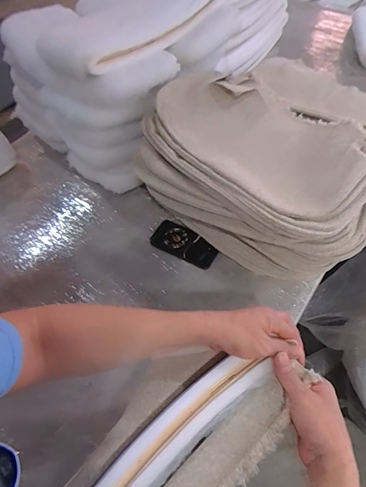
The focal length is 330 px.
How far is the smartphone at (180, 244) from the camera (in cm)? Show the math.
Edge pixels: (154, 231), (215, 258)
Actual size parallel to the image plane ≈ 16.3 cm
Size in pixels = √((215 - 154)² + (258 - 231)²) = 67 px
Distance from the camera = focal length × actual size / size in pixels = 330 × 16.3 / 67 = 80.3 cm
